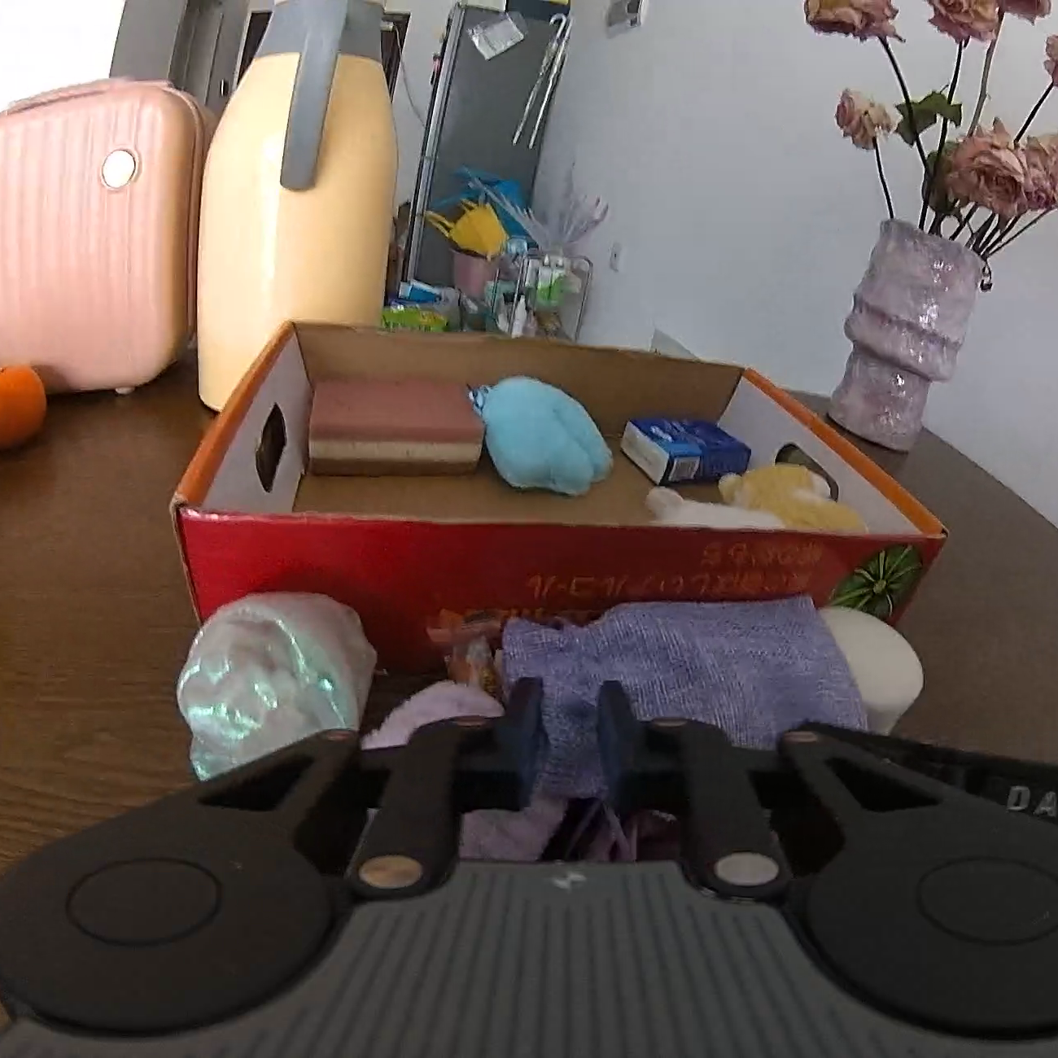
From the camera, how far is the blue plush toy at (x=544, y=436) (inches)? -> 13.4
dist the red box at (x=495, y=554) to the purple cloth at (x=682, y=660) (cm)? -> 6.8
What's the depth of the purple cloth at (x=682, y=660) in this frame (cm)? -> 17.1
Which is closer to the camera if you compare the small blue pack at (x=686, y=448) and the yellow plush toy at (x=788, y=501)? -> yellow plush toy
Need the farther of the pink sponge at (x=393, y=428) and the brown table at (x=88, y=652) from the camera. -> pink sponge
